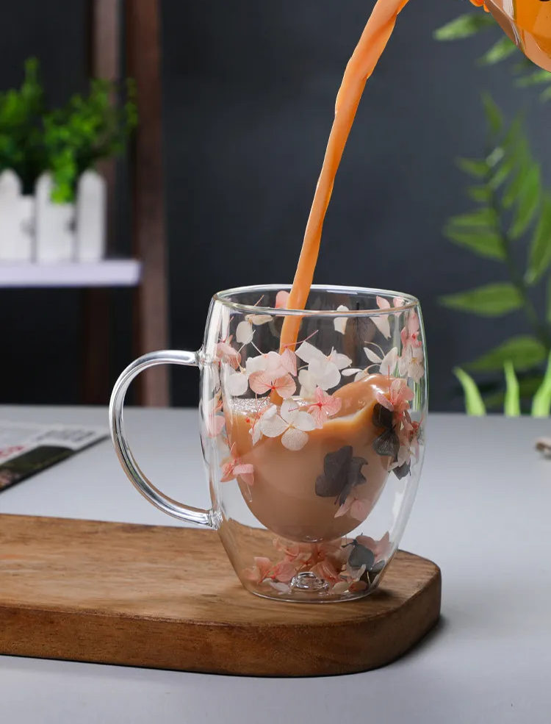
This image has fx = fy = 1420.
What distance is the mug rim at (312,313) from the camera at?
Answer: 19.9in from the camera.
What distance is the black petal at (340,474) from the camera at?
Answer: 20.2in from the camera.
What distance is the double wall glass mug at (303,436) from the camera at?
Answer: 20.0in from the camera.
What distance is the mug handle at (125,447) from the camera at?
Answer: 21.4in from the camera.
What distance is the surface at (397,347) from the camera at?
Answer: 20.7in from the camera.
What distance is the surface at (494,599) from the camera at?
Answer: 22.4in from the camera.
